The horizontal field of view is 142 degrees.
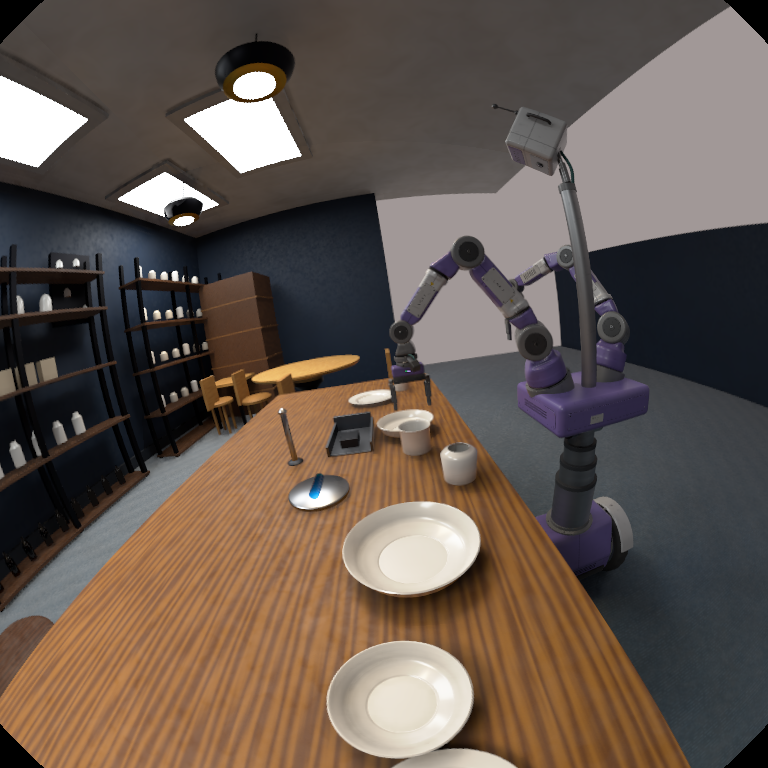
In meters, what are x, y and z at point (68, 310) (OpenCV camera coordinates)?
(-2.933, -0.683, 1.736)

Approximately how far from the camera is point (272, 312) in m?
4.96

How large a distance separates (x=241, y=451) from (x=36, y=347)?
287.7 cm

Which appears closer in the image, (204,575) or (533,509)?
(204,575)

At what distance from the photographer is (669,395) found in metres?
2.55

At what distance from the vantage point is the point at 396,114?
245.5 cm

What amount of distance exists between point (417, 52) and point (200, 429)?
5228 mm

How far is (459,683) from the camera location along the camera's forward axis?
0.25 meters

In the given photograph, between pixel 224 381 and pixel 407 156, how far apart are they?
4196 mm

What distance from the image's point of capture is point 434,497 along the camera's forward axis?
0.74 m

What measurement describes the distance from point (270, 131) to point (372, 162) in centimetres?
176.8

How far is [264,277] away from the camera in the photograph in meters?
4.69

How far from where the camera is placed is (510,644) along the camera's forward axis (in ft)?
1.02

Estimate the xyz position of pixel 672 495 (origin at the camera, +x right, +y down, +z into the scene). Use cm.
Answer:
(179.4, 69.3, 123.4)

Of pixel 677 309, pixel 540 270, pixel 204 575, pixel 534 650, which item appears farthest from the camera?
pixel 677 309

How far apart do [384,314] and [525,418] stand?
127.00 inches

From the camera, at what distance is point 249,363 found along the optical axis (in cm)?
447.8

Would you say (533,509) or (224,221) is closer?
(533,509)

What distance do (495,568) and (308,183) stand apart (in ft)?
16.63

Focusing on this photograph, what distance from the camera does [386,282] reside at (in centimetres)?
521.0

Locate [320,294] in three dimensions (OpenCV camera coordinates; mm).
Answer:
(-1122, -1581, 5231)

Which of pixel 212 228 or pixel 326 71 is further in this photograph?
pixel 212 228

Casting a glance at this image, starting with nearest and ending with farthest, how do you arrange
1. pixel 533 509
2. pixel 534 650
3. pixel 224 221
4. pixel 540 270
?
pixel 534 650, pixel 540 270, pixel 533 509, pixel 224 221
